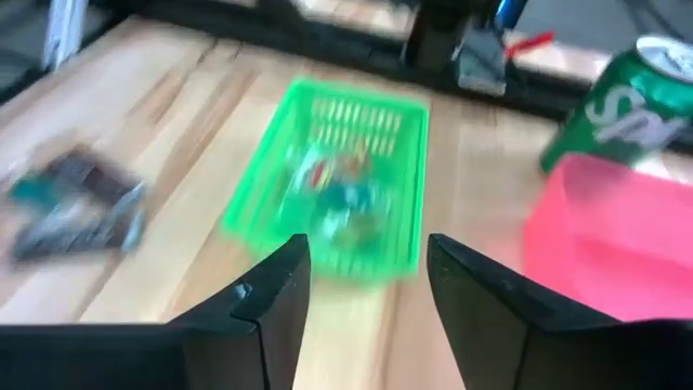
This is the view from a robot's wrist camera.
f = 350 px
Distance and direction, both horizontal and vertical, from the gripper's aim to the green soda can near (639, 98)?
Right: 189 mm; up: 33 mm.

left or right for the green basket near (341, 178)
Left.

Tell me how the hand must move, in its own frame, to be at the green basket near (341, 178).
Left: 13 mm; down: 30 mm; forward: 163 mm.

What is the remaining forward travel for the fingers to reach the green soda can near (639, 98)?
Approx. 148 mm.

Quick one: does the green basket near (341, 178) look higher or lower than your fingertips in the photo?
Higher.

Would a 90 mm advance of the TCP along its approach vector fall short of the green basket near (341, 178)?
Yes.

